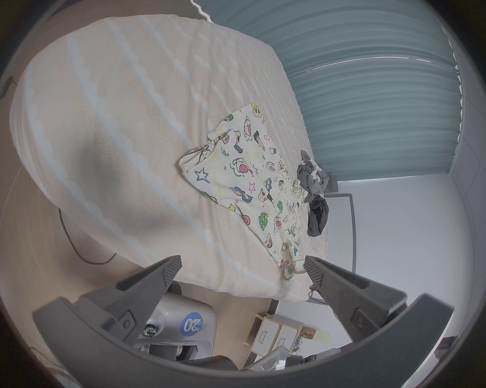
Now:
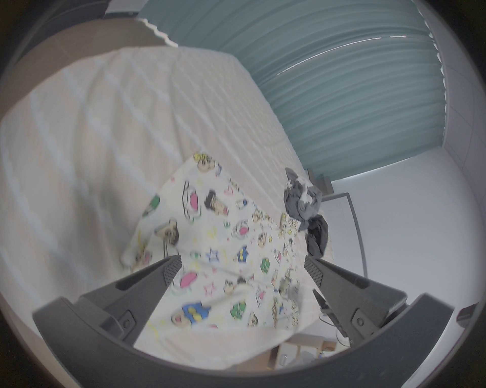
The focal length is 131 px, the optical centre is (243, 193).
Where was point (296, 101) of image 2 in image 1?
[318, 98]
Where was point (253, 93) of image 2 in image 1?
[284, 82]
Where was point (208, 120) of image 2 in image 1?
[257, 89]
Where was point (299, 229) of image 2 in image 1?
[305, 199]
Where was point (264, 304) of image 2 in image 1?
[277, 234]
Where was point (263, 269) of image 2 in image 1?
[278, 209]
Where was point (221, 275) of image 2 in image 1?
[259, 183]
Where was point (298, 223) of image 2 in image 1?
[306, 193]
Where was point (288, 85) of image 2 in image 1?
[315, 82]
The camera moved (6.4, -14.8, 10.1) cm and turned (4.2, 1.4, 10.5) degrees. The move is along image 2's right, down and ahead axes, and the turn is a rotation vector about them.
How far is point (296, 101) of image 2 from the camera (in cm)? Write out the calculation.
In image 1: (318, 98)
Lens distortion: too large to triangulate
Depth by eye ≈ 107.9 cm
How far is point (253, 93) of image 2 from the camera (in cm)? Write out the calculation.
In image 1: (284, 82)
Lens distortion: too large to triangulate
Depth by eye ≈ 70.7 cm
